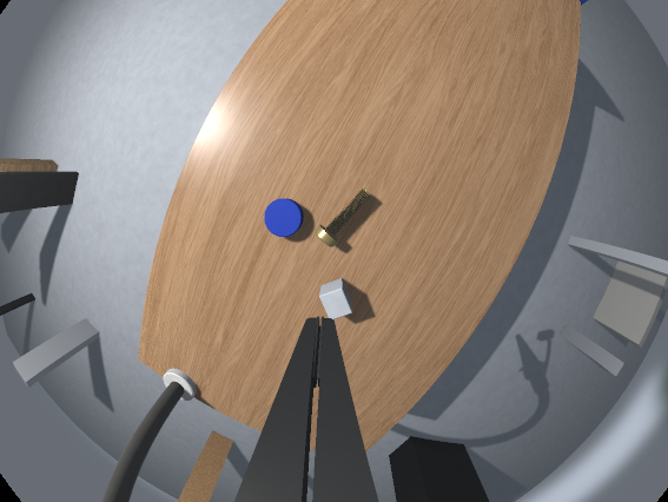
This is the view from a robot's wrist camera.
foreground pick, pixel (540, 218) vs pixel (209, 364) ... Pixel (209, 364)
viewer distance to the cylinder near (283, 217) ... 15 inches
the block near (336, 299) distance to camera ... 15 inches
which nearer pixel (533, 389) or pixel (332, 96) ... Pixel (332, 96)
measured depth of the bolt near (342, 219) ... 15 inches
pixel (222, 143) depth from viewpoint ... 15 inches
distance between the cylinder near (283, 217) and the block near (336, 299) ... 6 inches
